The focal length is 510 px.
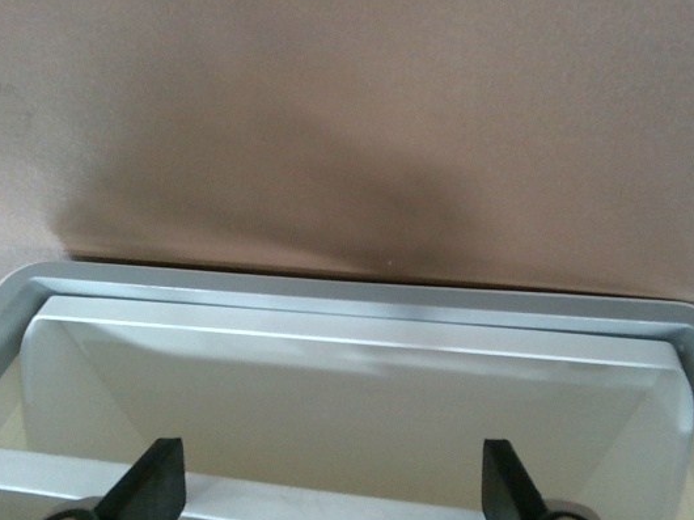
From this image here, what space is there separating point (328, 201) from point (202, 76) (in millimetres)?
57

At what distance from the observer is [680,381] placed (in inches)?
6.84

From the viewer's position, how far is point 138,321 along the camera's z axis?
0.204 metres

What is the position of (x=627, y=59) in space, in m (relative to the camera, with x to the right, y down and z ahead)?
(0.075, -0.053, 0.133)

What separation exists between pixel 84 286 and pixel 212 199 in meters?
0.071

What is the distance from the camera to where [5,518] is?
0.604ft

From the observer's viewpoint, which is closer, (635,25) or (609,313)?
(635,25)

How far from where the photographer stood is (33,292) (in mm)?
213

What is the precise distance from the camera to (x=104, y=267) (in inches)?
8.58

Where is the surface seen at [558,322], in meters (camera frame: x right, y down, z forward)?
(0.079, 0.024, 0.187)

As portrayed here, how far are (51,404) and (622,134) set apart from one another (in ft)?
0.793

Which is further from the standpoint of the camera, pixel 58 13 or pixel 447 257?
pixel 447 257

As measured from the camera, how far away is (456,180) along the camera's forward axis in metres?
0.168

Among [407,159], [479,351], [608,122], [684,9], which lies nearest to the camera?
[684,9]

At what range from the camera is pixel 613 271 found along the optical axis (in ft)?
0.601

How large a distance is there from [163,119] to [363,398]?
13.8cm

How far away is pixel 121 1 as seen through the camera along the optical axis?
5.79 inches

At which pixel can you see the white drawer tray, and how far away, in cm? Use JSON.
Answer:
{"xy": [362, 300], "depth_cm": 19.6}
